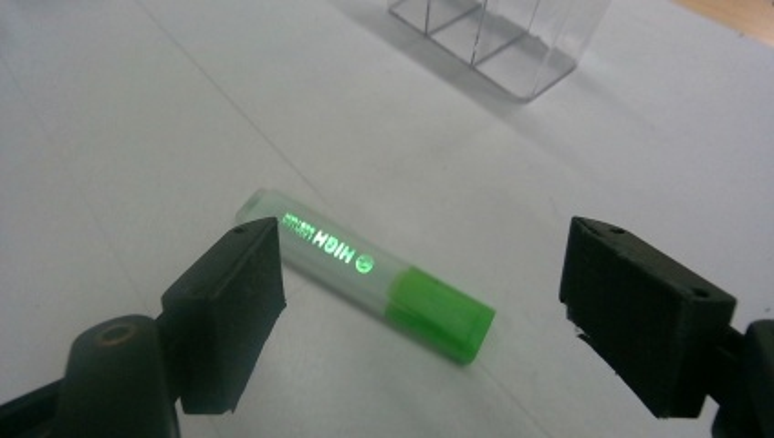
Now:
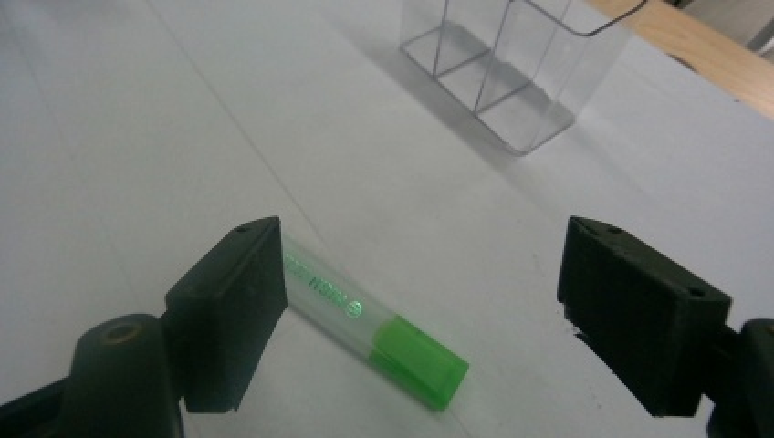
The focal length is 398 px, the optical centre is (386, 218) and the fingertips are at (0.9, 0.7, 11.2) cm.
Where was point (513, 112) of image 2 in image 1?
[512, 62]
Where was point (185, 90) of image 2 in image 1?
[167, 65]
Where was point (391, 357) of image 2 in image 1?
[411, 309]
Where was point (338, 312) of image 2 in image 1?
[348, 268]
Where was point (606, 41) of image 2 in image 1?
out of view
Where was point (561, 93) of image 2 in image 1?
[558, 41]
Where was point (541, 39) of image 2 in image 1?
out of view
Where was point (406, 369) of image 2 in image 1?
[427, 320]
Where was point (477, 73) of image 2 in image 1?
[470, 28]
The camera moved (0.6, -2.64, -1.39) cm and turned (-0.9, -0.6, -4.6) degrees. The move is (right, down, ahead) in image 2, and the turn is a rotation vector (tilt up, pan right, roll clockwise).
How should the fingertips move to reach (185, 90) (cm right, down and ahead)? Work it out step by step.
Match in image 1: (167, 65)
Lens distortion: small
Without the rotation = (167, 65) rotated by (0.9, 0.6, 4.6) degrees = (184, 42)
Disparity in y = 42 − 90 = -48 px
Pixels from centre = 42 − 218 = -176 px
Depth = (focal length × move down − pixels from centre × move ahead) / disparity = (398 × (-2.64) − (-176) × (-1.39)) / (-48) = (-1050.72 − 244.64) / (-48) = -1295.36 / (-48) = 27.0 cm
Right of the camera = (x − centre x) × depth / focal length = (185 − 386) × 27.0 / 398 = -13.6 cm
Down from the camera = (y − centre y) × depth / focal length = (90 − 218) × 27.0 / 398 = -8.7 cm
From the fingertips = (right, down, depth) − fingertips = (-13.6, -8.7, 27.0) − (0.9, 0.7, 11.2) = (-14.5, -9.4, 15.8) cm
Would the fingertips close on that exact spot? no
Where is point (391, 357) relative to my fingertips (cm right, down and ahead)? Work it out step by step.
Match in image 1: (411, 309)
Lens distortion: small
Without the rotation = (411, 309) rotated by (0.9, 0.6, 4.6) degrees = (408, 304)
Disparity in y = 304 − 357 = -53 px
Pixels from centre = 304 − 218 = 86 px
Depth = (focal length × move down − pixels from centre × move ahead) / disparity = (398 × (-2.64) − 86 × (-1.39)) / (-53) = (-1050.72 − (-119.54)) / (-53) = -931.18 / (-53) = 17.6 cm
Right of the camera = (x − centre x) × depth / focal length = (391 − 386) × 17.6 / 398 = 0.2 cm
Down from the camera = (y − centre y) × depth / focal length = (357 − 218) × 17.6 / 398 = 6.1 cm
From the fingertips = (right, down, depth) − fingertips = (0.2, 6.1, 17.6) − (0.9, 0.7, 11.2) = (-0.7, 5.4, 6.4) cm
Would the fingertips close on that exact spot? no
